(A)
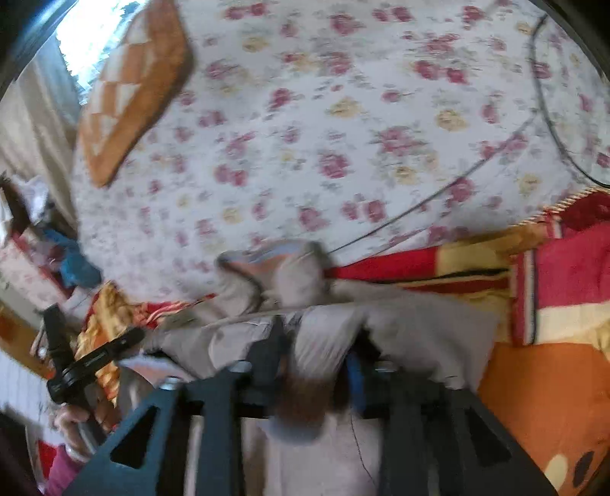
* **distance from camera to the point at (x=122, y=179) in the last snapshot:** 13.1 in
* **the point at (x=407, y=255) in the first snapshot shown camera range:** 8.7 in
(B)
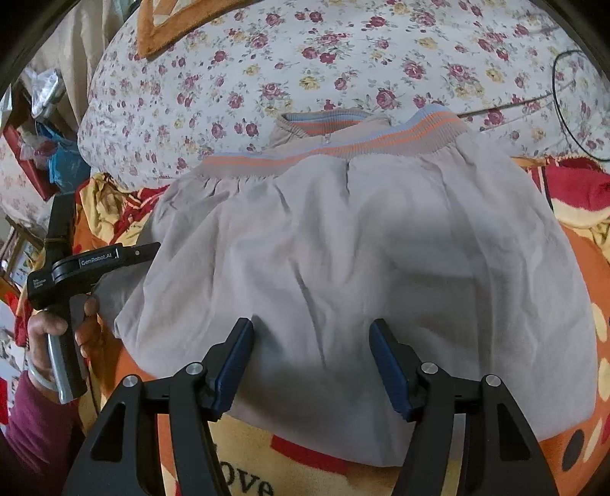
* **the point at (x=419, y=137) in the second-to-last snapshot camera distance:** 6.5 in
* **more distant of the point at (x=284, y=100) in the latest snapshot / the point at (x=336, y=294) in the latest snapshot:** the point at (x=284, y=100) in the latest snapshot
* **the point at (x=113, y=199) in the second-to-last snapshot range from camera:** 14.9 in
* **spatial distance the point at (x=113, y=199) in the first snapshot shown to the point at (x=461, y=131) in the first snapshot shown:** 24.3 in
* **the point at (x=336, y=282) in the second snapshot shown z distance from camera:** 4.9 in
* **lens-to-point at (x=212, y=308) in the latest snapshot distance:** 5.4 in
